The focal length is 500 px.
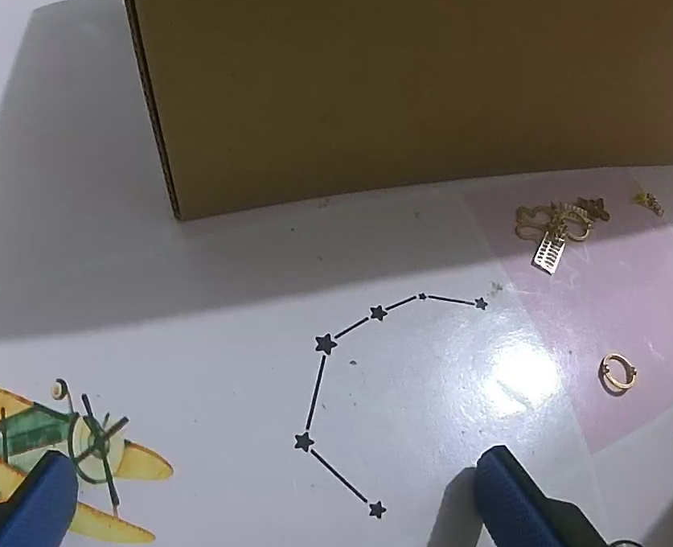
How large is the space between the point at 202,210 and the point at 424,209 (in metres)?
0.071

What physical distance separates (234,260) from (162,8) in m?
0.075

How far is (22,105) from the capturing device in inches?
6.90

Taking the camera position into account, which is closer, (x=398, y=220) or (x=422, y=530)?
(x=422, y=530)

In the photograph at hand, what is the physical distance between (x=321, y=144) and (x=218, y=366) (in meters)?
0.067

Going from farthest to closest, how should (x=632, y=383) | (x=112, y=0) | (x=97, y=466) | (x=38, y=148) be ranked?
(x=112, y=0), (x=38, y=148), (x=632, y=383), (x=97, y=466)

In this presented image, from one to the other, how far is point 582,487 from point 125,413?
0.125 m

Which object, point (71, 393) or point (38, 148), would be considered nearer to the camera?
point (71, 393)

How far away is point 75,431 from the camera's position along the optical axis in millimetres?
108

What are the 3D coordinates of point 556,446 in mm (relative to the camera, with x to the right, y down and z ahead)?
(62, 46, 121)

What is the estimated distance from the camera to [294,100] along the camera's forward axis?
0.396 feet

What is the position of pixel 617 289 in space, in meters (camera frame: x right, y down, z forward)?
(0.099, 0.003, 0.154)

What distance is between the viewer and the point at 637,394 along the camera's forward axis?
0.436ft

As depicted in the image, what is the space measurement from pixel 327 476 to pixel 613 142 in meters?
0.165

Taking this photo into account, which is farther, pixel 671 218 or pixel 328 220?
pixel 671 218

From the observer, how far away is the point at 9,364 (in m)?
0.114

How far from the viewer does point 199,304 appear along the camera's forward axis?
0.435 feet

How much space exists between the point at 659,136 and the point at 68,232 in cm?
23.3

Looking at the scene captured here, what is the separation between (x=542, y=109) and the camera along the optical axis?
0.484 ft

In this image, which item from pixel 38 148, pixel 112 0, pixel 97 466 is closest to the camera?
pixel 97 466

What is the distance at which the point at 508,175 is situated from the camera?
17.5cm

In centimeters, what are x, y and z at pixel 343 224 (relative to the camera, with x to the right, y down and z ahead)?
(0.2, -1.5, 15.4)

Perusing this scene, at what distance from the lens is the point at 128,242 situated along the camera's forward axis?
0.141 m
